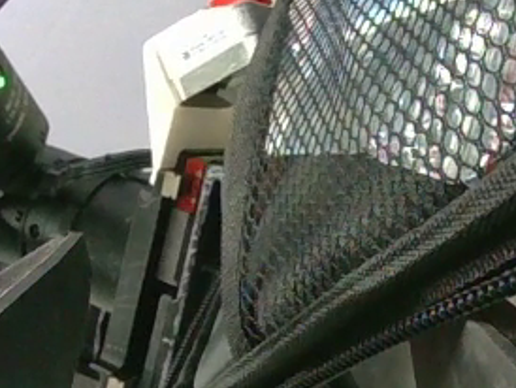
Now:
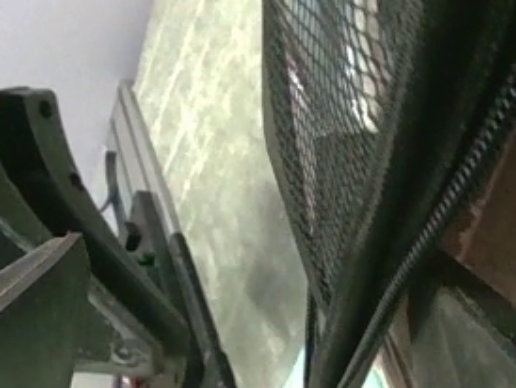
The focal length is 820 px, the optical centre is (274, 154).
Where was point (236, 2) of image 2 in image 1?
hidden
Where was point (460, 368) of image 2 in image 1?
on the gripper
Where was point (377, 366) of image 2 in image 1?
out of view
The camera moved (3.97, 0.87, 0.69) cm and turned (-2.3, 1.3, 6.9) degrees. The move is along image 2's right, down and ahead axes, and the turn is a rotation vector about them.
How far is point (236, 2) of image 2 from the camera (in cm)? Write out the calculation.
Match in image 1: hidden, so can't triangulate
Depth ≈ 46.2 cm
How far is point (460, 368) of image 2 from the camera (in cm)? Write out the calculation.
Match in image 1: it moves with the camera, so can't triangulate
Depth ≈ 10.3 cm
